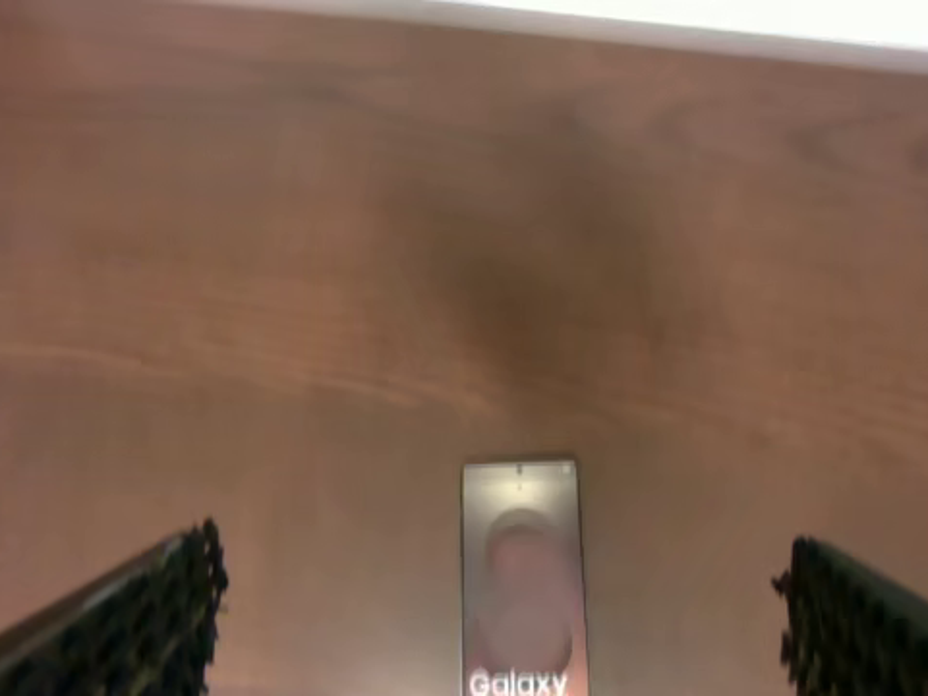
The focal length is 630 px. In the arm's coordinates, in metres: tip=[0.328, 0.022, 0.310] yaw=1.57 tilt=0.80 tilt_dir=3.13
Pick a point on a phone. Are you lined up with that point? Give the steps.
Phone: pixel (522, 579)
Spot straight below the gripper: (504, 574)
Error right in the image ≈ 0.012 m
Error up in the image ≈ -0.003 m
Image right, in the arm's axes = (cos(yaw), sin(yaw)) = (cos(1.57), sin(1.57)) = (0.001, 1.000)
Image up, in the arm's axes = (-sin(yaw), cos(yaw)) = (-1.000, 0.001)
Move = error right × image right + error up × image up = 0.012 × (0.001, 1.000) + (-0.003) × (-1.000, 0.001) = (0.003, 0.012) m
Goal = tip + move = (0.328, 0.022) + (0.003, 0.012) = (0.331, 0.034) m
Distance to move = √(0.003² + 0.012²) = 0.012 m
Lined up (within 0.02 m)? 0.012 < 0.02, so yes
